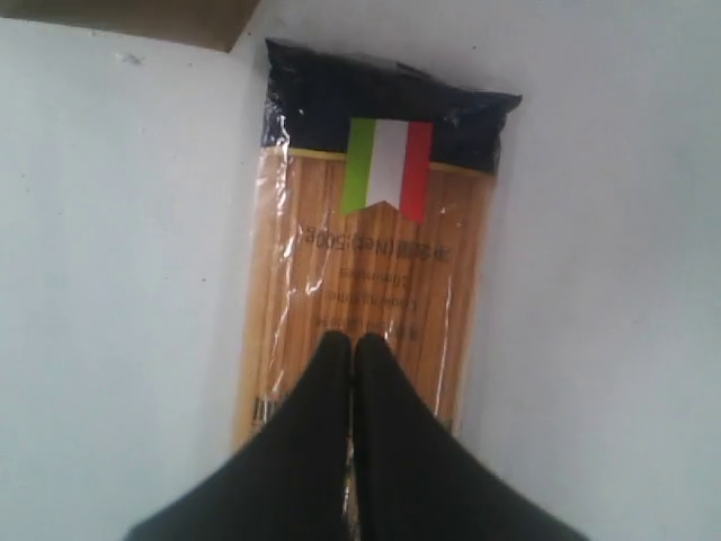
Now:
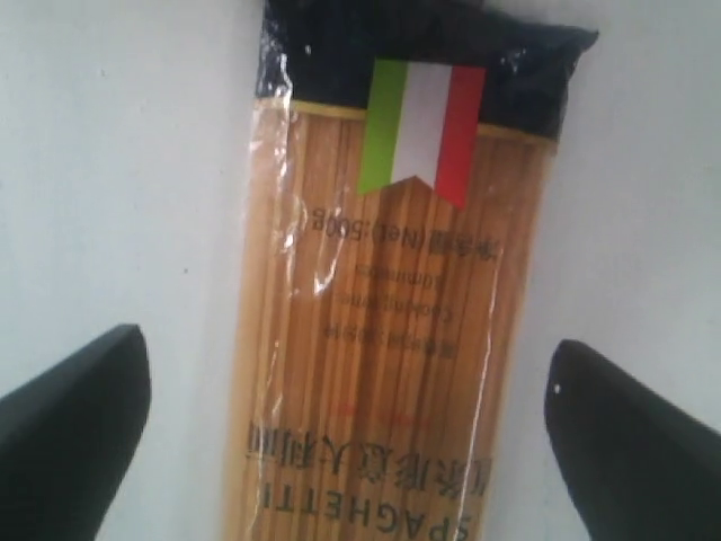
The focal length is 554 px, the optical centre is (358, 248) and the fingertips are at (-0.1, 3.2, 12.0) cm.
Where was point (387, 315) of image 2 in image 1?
[366, 307]
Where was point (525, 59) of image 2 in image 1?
[463, 116]
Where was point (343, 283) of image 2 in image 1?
[330, 283]
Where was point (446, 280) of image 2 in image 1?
[411, 278]
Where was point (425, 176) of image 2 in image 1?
[391, 200]
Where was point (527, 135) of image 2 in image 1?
[469, 170]
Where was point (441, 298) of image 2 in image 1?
[408, 293]
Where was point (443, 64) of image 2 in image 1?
[402, 121]
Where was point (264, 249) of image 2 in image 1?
[267, 260]
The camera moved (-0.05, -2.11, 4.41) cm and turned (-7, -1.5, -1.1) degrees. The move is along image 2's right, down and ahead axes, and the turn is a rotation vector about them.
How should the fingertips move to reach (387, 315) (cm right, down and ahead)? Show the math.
In image 1: (366, 307)
Lens distortion: small
Without the rotation = (366, 307) rotated by (7, 1.5, 1.1) degrees = (380, 239)
Shift in y = 239 − 315 = -76 px
Pixels from centre = 239 − 248 = -9 px
Depth = (focal length × move down − pixels from centre × move ahead) / shift = (554 × (-2.11) − (-9) × 4.41) / (-76) = (-1168.94 − (-39.69)) / (-76) = -1129.25 / (-76) = 14.9 cm
Right of the camera = (x − centre x) × depth / focal length = (387 − 358) × 14.9 / 554 = 0.8 cm
Down from the camera = (y − centre y) × depth / focal length = (315 − 248) × 14.9 / 554 = 1.8 cm
From the fingertips = (right, down, depth) − fingertips = (0.8, 1.8, 14.9) − (-0.1, 3.2, 12.0) = (0.9, -1.4, 2.9) cm
If I closed now, would that point be between the fingertips? no
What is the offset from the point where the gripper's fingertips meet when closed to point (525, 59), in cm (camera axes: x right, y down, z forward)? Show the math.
In image 1: (463, 116)
Lens distortion: small
Without the rotation = (463, 116) rotated by (7, 1.5, 1.1) degrees = (486, 43)
Shift in x = 486 − 525 = -39 px
Pixels from centre = 486 − 358 = 128 px
Depth = (focal length × move right − pixels from centre × move ahead) / shift = (554 × (-0.05) − 128 × 4.41) / (-39) = (-27.7 − 564.48) / (-39) = -592.18 / (-39) = 15.2 cm
Right of the camera = (x − centre x) × depth / focal length = (525 − 358) × 15.2 / 554 = 4.6 cm
Down from the camera = (y − centre y) × depth / focal length = (59 − 248) × 15.2 / 554 = -5.2 cm
From the fingertips = (right, down, depth) − fingertips = (4.6, -5.2, 15.2) − (-0.1, 3.2, 12.0) = (4.7, -8.4, 3.2) cm
If I closed now, would that point be between the fingertips? no
